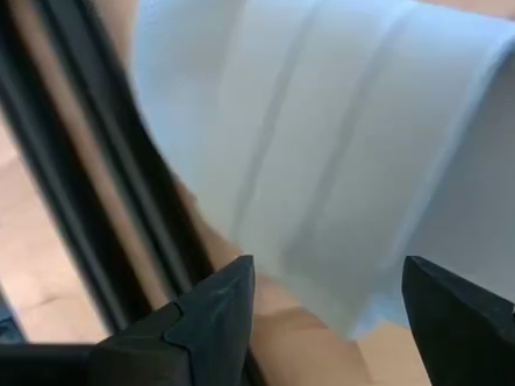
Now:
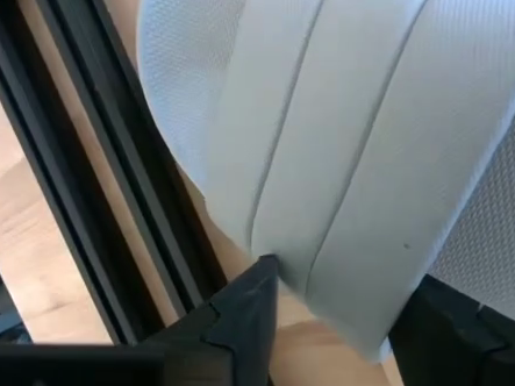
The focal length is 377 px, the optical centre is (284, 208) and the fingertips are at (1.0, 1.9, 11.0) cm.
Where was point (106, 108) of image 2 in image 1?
[100, 112]
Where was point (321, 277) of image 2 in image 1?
[304, 265]
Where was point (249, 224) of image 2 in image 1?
[237, 216]
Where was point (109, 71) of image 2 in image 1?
[104, 77]
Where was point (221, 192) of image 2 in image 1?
[212, 191]
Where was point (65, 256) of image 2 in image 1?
[59, 252]
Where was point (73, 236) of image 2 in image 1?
[69, 234]
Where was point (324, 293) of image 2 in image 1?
[307, 279]
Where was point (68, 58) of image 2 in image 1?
[63, 64]
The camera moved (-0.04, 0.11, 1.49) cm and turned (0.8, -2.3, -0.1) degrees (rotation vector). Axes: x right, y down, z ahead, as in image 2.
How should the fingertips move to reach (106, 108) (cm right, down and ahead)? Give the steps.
In image 1: (100, 112)
Lens distortion: small
Without the rotation = (100, 112) rotated by (-0.8, 2.3, 0.1) degrees = (119, 119)
Shift in x = 119 - 106 = 13 px
Pixels from centre = 119 - 284 = -165 px
Depth = (focal length * move right - pixels from centre * move ahead) / shift = (377 * (-0.04) - (-165) * 1.49) / 13 = (-15.08 - (-245.85)) / 13 = 230.77 / 13 = 17.8 cm
Right of the camera = (x - centre x) * depth / focal length = (106 - 284) * 17.8 / 377 = -8.4 cm
Down from the camera = (y - centre y) * depth / focal length = (108 - 208) * 17.8 / 377 = -4.7 cm
Offset = (right, down, depth) - fingertips = (-8.4, -4.7, 17.8) - (1.0, 1.9, 11.0) = (-9.4, -6.6, 6.8) cm
Is that point where the fingertips would close? no
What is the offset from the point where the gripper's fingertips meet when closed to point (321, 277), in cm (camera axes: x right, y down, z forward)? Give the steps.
In image 1: (304, 265)
Lens distortion: small
Without the rotation = (304, 265) rotated by (-0.8, 2.3, 0.1) degrees = (319, 271)
Shift in y = 271 - 277 = -6 px, too small to triangulate
Estimated depth ~ 9.9 cm
Right of the camera = (x - centre x) * depth / focal length = (321 - 284) * 9.9 / 377 = 1.0 cm
Down from the camera = (y - centre y) * depth / focal length = (277 - 208) * 9.9 / 377 = 1.8 cm
Offset = (right, down, depth) - fingertips = (1.0, 1.8, 9.9) - (1.0, 1.9, 11.0) = (0.0, -0.1, -1.1) cm
Is that point where the fingertips would close? yes
